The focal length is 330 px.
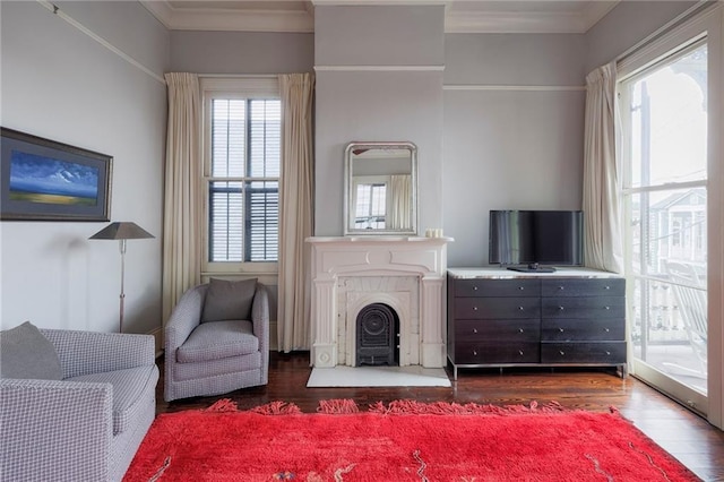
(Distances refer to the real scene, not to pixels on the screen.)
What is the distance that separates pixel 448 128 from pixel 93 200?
339 centimetres

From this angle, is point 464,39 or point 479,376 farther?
point 464,39

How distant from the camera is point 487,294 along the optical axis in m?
3.02

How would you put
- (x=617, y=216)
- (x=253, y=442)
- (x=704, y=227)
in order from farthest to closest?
(x=617, y=216), (x=704, y=227), (x=253, y=442)

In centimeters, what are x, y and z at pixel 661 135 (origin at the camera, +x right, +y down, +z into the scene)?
(261, -92, 292)

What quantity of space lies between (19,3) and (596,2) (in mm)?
4710

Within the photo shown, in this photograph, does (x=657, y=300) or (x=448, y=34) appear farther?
(x=448, y=34)

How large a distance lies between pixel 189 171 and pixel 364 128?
193 cm

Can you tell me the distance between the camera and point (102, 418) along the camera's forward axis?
150 centimetres

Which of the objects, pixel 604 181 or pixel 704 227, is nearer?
pixel 704 227

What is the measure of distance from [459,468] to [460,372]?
1291 mm

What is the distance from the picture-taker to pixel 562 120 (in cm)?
365

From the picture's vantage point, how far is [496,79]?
12.0 ft

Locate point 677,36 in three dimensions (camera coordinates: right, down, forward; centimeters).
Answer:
(245, -159, 260)

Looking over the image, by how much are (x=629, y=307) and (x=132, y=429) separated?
399 centimetres

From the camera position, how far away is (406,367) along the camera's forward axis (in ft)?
10.5

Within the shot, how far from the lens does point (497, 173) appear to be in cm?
369

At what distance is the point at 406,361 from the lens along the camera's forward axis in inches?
128

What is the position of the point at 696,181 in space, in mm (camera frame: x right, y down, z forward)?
(2538, -451, 2541)

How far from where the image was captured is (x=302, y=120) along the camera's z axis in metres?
3.56

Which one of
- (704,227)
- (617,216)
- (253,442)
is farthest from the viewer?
(617,216)

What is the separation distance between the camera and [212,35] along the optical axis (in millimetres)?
3633

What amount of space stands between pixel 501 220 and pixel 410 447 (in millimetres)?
2209
